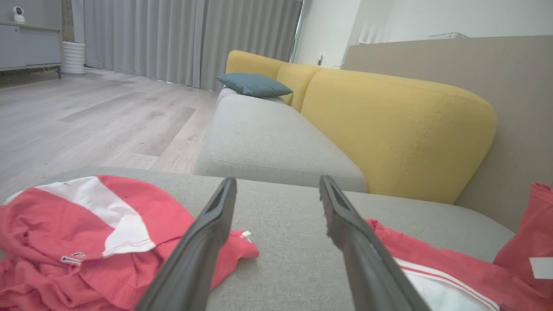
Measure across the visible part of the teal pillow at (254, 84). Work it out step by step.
Physical span ~ 59.8 cm
Edges: (219, 81), (291, 89)
Span in pixels = sqrt((291 - 219)**2 + (89 - 81)**2) = 72 px
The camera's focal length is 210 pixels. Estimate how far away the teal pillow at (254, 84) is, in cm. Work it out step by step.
Depth = focal length * physical span / span in pixels = 210 * 59.8 / 72 = 174.4 cm
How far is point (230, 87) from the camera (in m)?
1.743
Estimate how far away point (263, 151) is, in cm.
65.5
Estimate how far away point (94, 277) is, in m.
0.174
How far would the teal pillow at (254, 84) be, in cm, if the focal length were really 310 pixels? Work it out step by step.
Depth = focal length * physical span / span in pixels = 310 * 59.8 / 72 = 257.5 cm
